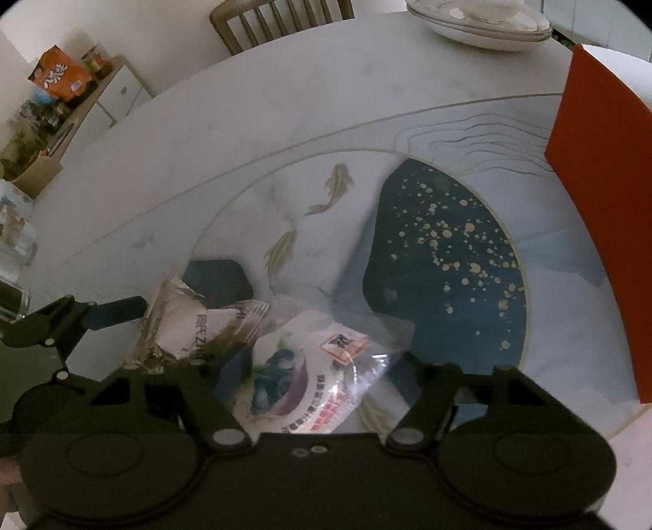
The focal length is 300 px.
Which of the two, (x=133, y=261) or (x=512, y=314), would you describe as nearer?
(x=512, y=314)

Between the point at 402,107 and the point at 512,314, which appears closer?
the point at 512,314

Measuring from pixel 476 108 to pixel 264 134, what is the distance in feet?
0.673

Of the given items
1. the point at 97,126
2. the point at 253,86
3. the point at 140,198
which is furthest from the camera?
the point at 97,126

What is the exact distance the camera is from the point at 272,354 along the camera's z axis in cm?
12.2

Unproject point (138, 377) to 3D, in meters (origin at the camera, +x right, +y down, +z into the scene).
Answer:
(-0.055, 0.030, 0.077)

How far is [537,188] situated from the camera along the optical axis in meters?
0.175

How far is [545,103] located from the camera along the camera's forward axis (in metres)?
0.201

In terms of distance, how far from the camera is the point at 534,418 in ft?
0.181

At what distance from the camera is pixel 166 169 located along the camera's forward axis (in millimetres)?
301

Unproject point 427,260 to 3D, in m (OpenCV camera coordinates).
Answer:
(0.067, -0.012, 0.181)

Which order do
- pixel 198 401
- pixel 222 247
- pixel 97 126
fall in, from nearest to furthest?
pixel 198 401 < pixel 222 247 < pixel 97 126

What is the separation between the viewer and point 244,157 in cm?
26.5

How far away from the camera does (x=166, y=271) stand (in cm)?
23.8

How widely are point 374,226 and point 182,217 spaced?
0.578 feet

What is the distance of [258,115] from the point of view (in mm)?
288

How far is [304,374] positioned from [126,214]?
0.995 ft

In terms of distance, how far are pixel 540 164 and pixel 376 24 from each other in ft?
1.089

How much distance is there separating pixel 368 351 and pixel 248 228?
0.502 feet

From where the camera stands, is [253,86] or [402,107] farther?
[253,86]

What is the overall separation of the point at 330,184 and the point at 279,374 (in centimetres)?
15.6

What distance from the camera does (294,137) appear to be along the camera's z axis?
257mm

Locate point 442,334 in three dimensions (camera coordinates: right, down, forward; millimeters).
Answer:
(70, 32, 161)
